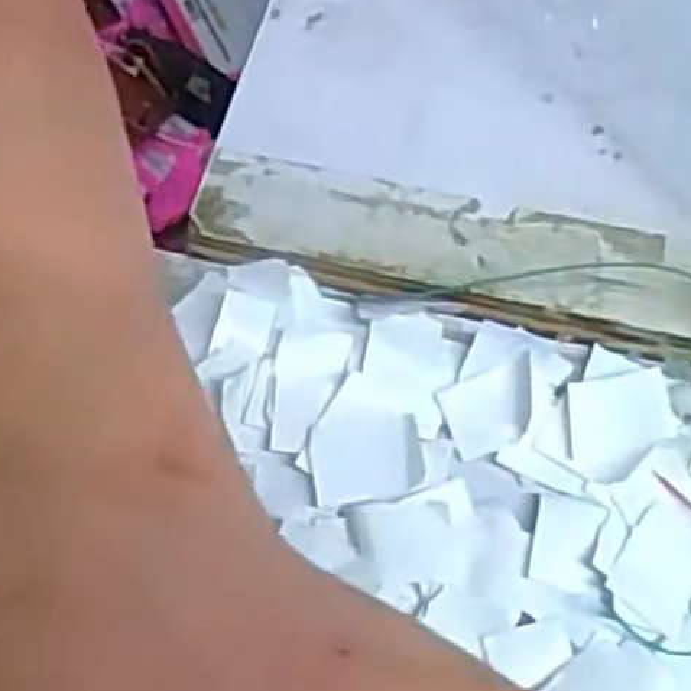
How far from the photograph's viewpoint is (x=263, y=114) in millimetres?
331

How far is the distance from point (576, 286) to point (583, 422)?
0.038 meters

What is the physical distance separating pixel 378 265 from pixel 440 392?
40 mm

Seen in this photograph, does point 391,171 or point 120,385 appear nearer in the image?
point 120,385

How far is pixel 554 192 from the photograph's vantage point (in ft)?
1.048

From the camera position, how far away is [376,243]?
0.315 m

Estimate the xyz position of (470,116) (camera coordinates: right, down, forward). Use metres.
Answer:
(0.038, -0.069, 0.332)

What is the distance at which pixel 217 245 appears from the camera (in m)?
0.320

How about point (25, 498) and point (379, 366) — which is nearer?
point (25, 498)

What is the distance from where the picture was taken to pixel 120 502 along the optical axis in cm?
16.8

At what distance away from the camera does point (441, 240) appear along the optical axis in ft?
1.035

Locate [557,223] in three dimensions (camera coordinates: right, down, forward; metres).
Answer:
(0.061, -0.035, 0.316)

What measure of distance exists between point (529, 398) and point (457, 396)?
0.064 ft

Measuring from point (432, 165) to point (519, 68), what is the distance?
44mm

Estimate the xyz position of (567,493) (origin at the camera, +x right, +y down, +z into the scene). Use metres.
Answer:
(0.059, 0.039, 0.294)

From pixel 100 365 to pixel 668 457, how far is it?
164 mm

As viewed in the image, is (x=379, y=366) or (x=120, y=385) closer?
(x=120, y=385)

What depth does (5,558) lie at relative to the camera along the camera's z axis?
16.1cm

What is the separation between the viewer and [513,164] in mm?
323

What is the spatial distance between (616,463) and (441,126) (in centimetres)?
11.2

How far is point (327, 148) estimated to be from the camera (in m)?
0.327
